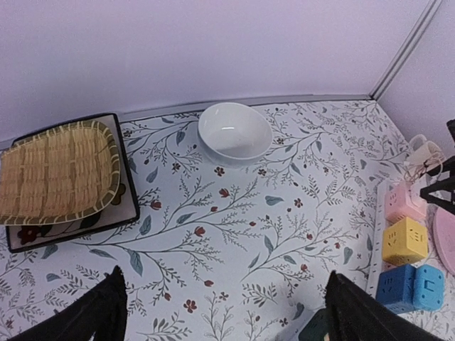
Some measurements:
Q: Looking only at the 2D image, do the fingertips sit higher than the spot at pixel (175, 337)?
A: Yes.
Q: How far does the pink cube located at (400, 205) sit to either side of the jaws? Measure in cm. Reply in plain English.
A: Lining my fingers up with the pink cube located at (400, 205) takes a sideways move of 30.4 cm right.
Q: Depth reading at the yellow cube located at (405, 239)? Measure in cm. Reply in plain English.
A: From the viewpoint of this photo, the yellow cube located at (405, 239) is 29.0 cm away.
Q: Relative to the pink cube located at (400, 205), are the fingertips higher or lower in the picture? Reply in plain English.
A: The fingertips are lower in the picture.
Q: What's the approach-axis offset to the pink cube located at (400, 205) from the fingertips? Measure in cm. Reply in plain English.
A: Only counting the approach direction, the pink cube located at (400, 205) is forward of the fingertip plane by 22.1 cm.
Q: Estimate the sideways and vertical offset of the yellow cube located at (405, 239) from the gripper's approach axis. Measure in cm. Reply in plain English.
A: The sideways and vertical offset from the gripper's axis to the yellow cube located at (405, 239) is 27.5 cm right and 13.8 cm down.
